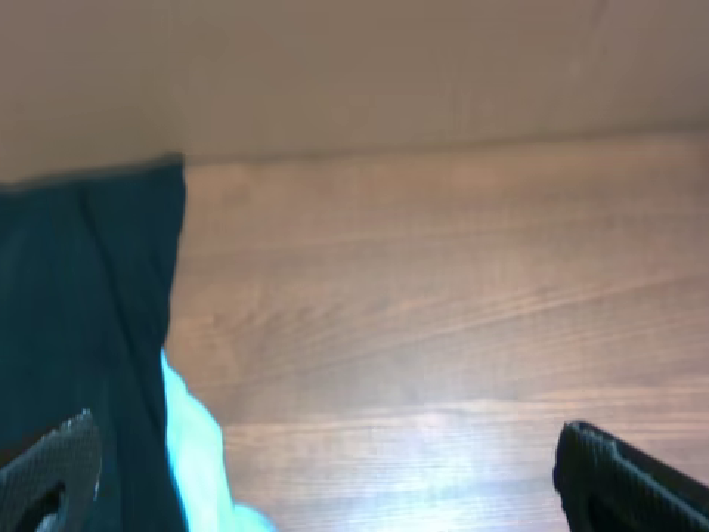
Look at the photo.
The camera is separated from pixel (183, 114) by 59.8 centimeters.
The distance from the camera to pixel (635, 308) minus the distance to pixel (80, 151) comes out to -10.0 centimeters.
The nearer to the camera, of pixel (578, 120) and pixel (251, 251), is pixel (251, 251).
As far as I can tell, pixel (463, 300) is 52.6 centimeters from the camera.
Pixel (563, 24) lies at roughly 56.0 centimeters from the camera.
